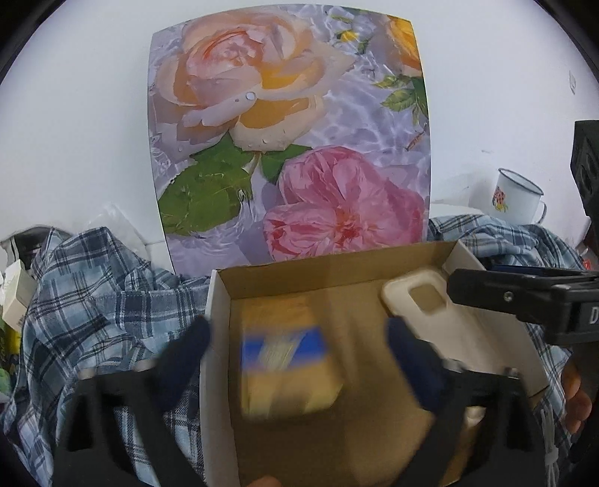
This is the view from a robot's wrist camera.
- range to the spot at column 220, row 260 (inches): 9.1
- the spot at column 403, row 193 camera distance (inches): 8.8
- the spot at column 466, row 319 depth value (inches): 6.7
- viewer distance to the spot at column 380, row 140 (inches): 7.9
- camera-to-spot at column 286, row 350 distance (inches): 6.4
